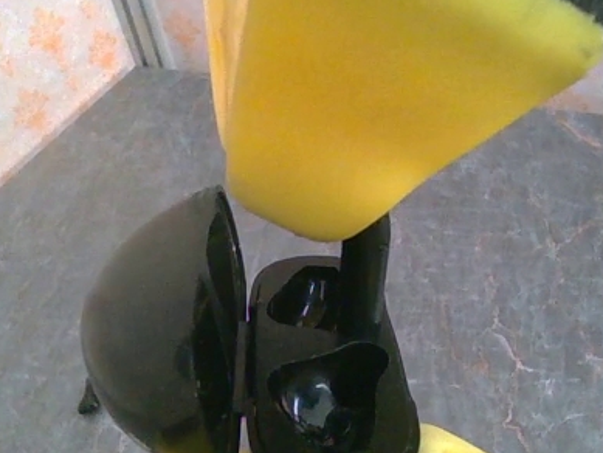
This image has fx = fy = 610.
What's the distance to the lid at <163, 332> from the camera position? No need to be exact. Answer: ~71 mm.
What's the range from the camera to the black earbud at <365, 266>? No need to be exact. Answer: ~88 mm.
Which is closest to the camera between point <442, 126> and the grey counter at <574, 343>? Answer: Point <442, 126>.
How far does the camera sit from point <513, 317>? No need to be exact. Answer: ~455 mm.
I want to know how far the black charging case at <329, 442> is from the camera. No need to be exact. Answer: ~76 mm.
